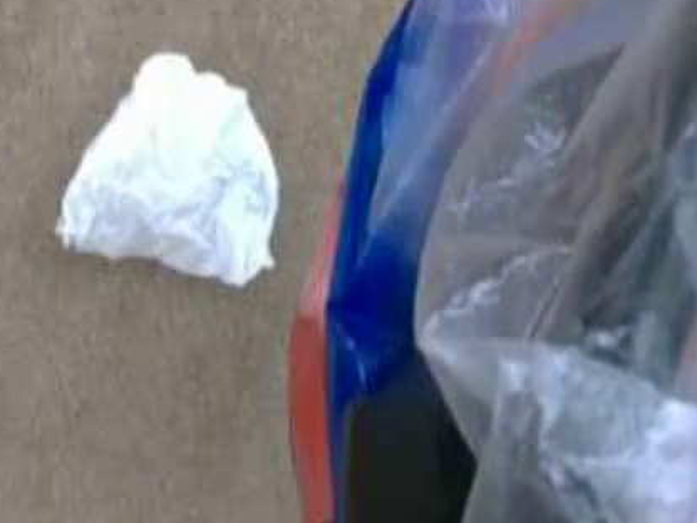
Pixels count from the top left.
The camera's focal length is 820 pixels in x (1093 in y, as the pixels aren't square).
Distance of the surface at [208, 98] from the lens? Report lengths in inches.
17.5 inches
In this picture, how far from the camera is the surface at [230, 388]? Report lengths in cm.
44.9 centimetres
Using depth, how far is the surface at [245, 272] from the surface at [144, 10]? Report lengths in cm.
11.9 centimetres
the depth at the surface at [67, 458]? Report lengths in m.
0.417 metres
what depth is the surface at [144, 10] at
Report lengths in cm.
45.8 centimetres
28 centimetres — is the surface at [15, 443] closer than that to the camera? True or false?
false
